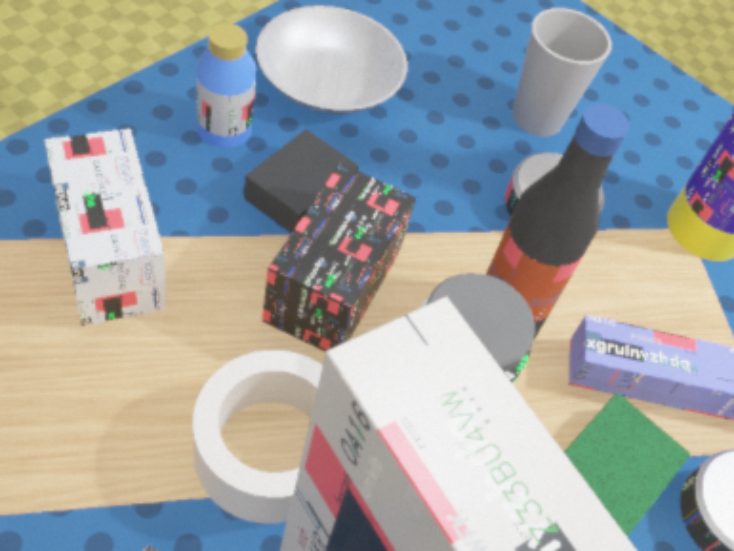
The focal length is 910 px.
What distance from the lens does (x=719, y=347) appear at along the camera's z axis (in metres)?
0.715

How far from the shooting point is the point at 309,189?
29.73 inches

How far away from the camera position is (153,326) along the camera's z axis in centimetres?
69.4

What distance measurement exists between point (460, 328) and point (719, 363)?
1.374ft

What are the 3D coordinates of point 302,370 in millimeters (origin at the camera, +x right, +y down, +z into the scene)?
(-45, 67, 637)

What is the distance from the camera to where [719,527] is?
2.067ft

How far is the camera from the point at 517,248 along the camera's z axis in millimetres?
644

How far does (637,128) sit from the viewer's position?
91.2cm

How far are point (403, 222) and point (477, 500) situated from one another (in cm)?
39.6

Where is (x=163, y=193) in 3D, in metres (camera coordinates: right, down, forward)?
(-0.171, -0.069, 0.770)

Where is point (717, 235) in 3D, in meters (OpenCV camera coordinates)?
(0.313, -0.036, 0.794)

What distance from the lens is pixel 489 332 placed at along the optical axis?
600 millimetres

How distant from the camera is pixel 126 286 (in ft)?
2.175

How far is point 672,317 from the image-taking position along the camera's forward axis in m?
0.776
